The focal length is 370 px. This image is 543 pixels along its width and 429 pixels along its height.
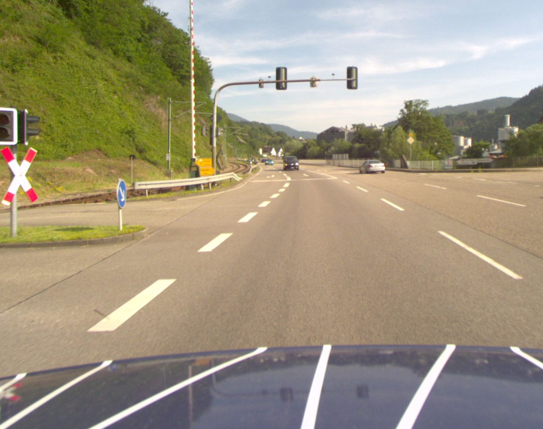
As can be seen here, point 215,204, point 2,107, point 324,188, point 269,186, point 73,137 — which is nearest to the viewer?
point 215,204

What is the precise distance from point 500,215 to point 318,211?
5.18 meters

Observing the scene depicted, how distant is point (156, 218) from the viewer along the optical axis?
39.8 ft

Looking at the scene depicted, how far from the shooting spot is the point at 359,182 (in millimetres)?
22363

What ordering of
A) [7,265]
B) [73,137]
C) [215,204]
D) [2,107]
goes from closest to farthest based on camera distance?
[7,265] → [215,204] → [2,107] → [73,137]

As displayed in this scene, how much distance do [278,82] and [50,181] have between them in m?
15.0

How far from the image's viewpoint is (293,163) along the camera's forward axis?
48.8 m

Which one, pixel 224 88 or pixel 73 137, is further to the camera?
pixel 73 137

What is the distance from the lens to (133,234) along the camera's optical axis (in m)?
8.74

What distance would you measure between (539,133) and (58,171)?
73373 millimetres

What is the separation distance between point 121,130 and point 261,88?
71.9 ft

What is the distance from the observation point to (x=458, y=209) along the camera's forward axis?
396 inches

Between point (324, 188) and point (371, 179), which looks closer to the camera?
point (324, 188)

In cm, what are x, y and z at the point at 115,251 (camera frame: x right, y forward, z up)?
(-294, 793, -67)

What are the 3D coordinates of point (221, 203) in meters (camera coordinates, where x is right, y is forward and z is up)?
(-1.91, 15.53, 0.52)

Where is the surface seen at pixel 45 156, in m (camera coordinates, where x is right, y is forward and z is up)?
(-15.48, 28.20, 4.31)

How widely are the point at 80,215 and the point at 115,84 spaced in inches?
1351

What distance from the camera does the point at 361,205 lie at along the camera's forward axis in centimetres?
1231

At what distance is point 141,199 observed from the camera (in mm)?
18599

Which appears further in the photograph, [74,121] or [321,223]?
[74,121]

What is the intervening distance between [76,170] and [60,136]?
565cm

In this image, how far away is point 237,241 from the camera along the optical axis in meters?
8.03

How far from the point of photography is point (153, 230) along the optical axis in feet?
31.2
